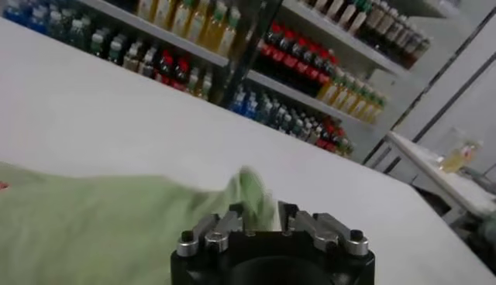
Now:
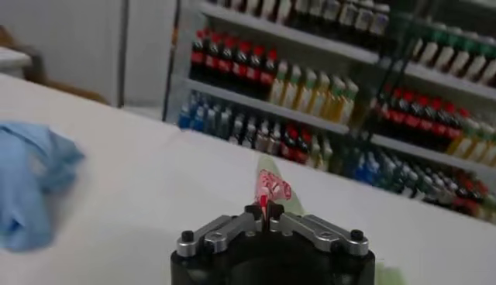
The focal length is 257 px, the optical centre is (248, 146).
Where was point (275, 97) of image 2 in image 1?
[144, 9]
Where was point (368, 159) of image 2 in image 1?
[249, 98]
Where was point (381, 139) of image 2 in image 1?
[258, 77]
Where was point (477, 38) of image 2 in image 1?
out of view
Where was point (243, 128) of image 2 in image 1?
[105, 45]
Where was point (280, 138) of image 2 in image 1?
[153, 63]
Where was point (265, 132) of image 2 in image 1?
[133, 53]
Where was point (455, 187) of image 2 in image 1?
[320, 130]
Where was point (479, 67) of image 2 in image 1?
[350, 15]
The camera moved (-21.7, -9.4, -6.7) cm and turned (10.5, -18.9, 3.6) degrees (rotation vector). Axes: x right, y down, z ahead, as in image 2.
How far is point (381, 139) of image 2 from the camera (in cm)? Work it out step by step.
Match in image 1: (258, 77)
Lens distortion: small
Without the rotation = (258, 77) rotated by (-10.5, 18.9, -3.6) degrees = (342, 120)
Shift in x = 342 - 381 = -39 px
Pixels from centre = 342 - 248 = 94 px
Depth = (focal length × move right - pixels from centre × move ahead) / shift = (257 × (-21.7) - 94 × (-6.7)) / (-39) = (-5576.9 - (-629.8)) / (-39) = -4947.1 / (-39) = 126.8 cm
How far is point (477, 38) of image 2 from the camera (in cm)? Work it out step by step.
Match in image 1: out of view, so can't triangulate
Estimated depth ≈ 113.4 cm
